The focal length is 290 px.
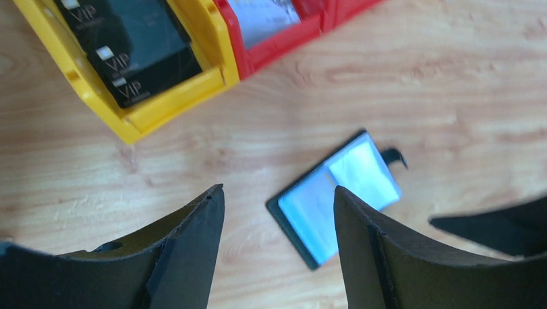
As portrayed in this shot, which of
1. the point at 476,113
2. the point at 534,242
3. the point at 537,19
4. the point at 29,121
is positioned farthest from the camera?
the point at 537,19

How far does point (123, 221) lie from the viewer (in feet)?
0.936

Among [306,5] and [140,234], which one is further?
[306,5]

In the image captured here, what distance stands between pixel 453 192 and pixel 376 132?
0.163 meters

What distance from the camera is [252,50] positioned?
0.905 ft

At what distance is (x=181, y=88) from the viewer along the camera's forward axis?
0.257 meters

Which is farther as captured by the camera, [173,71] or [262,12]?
[262,12]

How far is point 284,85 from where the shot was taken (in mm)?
334

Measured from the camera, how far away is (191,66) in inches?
11.60

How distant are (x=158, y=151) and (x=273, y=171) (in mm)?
123

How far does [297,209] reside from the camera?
332 mm

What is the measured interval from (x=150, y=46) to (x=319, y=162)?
21.8 cm

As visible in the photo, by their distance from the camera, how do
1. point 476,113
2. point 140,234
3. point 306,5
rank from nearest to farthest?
1. point 140,234
2. point 306,5
3. point 476,113

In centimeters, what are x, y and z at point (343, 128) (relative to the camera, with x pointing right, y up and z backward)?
(8.7, 3.2, -35.9)

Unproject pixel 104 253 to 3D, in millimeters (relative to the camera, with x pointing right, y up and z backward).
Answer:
(-38, -22, -65)

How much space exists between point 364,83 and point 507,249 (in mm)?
229

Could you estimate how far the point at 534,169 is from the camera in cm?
47.5

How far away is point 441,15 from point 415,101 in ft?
0.434

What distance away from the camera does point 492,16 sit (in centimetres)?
43.6

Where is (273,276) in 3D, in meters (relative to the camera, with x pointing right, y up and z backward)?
(0.000, -0.141, -0.334)

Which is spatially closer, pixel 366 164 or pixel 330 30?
pixel 330 30

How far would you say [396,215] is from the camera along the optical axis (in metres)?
0.387

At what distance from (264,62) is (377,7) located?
0.620 ft
